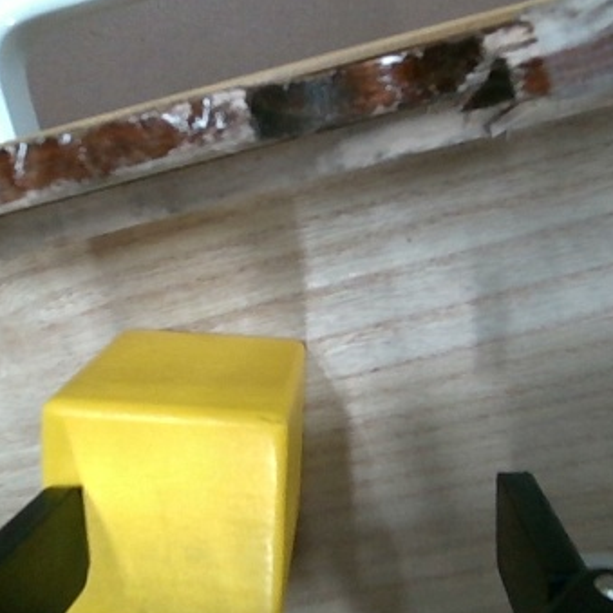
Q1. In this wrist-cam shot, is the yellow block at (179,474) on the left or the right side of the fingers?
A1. left

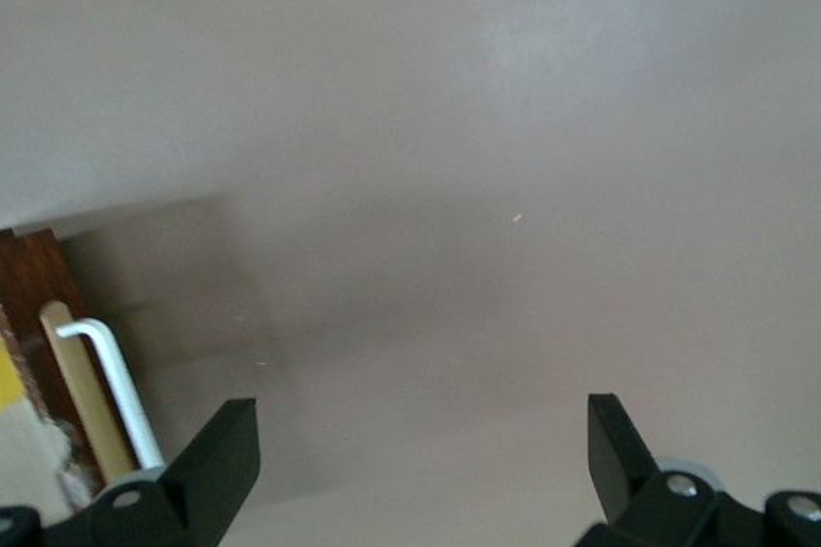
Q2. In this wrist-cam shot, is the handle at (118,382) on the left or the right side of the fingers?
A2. left

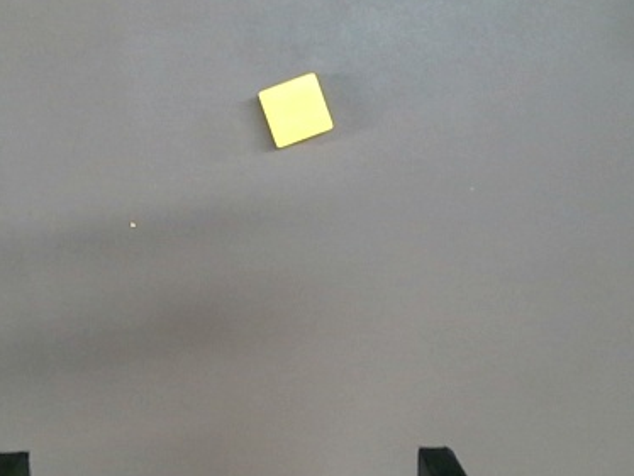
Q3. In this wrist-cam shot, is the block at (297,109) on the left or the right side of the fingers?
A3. right

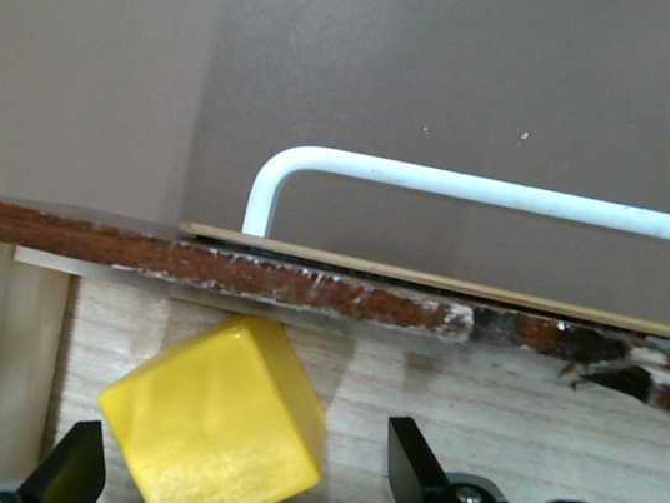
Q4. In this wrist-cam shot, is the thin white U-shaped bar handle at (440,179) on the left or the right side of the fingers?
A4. right

